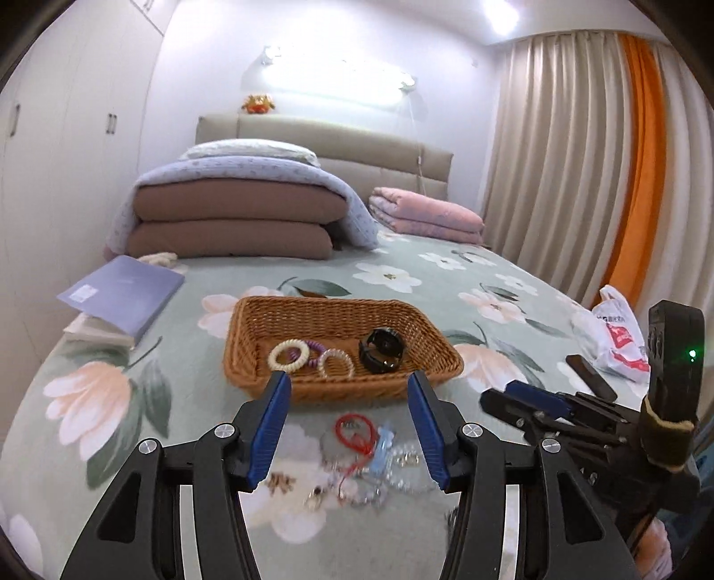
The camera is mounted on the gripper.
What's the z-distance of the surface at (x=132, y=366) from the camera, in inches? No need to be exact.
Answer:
11 inches.
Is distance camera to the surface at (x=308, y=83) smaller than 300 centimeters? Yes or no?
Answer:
Yes.
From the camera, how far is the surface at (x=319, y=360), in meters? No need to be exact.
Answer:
0.33 meters.
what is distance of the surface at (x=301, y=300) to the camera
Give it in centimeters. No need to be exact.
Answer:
40 centimeters.
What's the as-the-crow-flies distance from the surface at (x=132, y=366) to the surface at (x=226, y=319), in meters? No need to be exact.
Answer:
0.18 meters.
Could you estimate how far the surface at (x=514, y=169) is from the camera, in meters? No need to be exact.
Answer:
1.68 meters.
